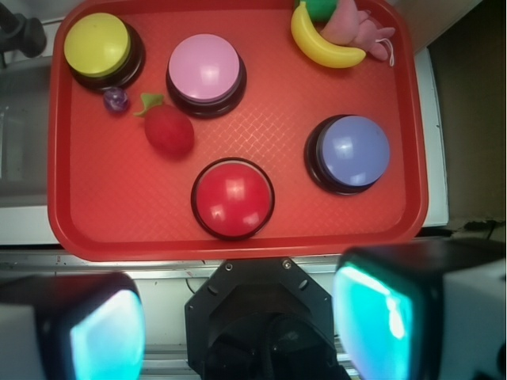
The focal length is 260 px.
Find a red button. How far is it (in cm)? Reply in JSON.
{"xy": [231, 197], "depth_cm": 24.2}
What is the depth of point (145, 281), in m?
0.279
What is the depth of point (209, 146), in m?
0.283
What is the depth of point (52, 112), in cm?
26.5
